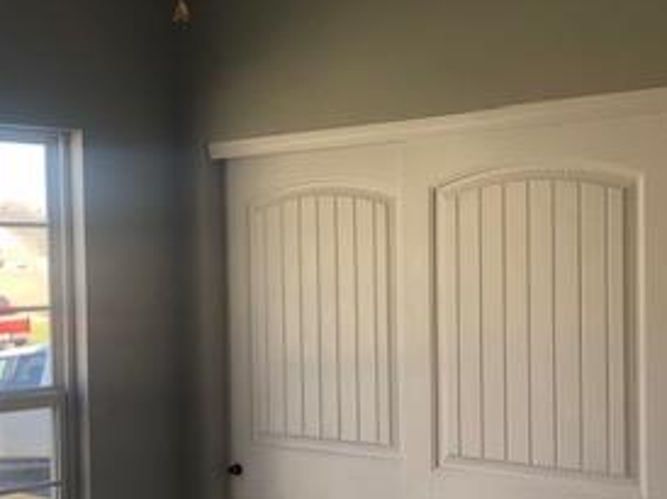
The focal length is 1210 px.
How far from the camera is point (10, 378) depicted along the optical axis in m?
3.76

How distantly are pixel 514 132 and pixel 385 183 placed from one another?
48 cm

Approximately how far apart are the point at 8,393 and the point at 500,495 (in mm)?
1546

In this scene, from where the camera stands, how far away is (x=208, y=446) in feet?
13.3

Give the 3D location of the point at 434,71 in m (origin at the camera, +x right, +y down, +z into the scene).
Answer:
(0.28, -0.50, 3.45)

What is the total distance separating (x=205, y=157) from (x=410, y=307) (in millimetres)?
969

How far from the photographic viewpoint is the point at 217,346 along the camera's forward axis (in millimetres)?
4054

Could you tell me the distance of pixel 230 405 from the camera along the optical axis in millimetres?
4065

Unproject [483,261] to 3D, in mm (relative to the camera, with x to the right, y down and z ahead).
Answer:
(413, 35, 3351)

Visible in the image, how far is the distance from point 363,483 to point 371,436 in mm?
145

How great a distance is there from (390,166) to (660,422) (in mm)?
1101

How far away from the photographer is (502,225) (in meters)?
3.31

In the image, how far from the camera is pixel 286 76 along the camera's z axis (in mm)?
3827

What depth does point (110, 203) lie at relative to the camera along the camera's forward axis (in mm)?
3926

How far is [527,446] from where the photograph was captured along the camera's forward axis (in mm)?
3266

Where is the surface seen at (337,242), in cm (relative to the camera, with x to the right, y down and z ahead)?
(1, -2, 374)

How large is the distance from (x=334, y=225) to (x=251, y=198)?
37 centimetres

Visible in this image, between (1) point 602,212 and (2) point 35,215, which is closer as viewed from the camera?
(1) point 602,212

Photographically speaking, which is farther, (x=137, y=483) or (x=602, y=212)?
(x=137, y=483)

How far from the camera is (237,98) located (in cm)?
396

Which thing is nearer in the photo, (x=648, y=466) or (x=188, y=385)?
(x=648, y=466)
